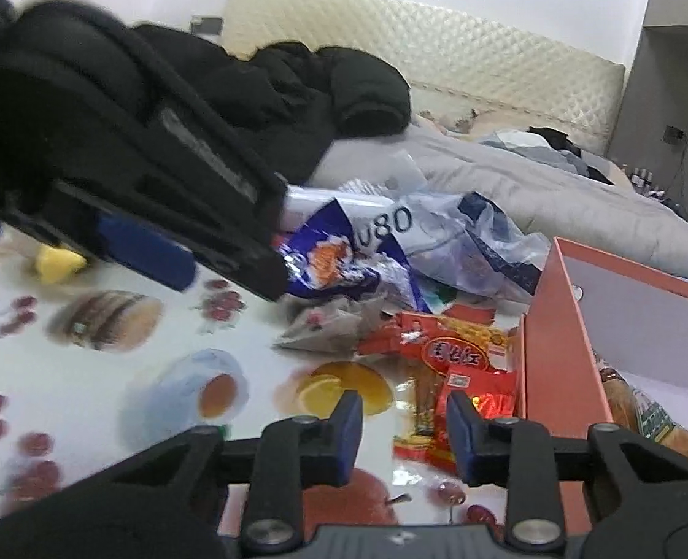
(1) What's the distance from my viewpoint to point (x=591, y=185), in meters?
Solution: 1.025 meters
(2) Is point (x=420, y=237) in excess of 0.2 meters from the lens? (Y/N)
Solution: Y
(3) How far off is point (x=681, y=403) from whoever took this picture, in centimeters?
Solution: 36.0 centimeters
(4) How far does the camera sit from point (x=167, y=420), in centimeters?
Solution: 27.7 centimeters
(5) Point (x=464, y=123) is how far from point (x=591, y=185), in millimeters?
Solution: 911 millimeters
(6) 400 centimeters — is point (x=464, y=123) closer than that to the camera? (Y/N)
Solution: Y
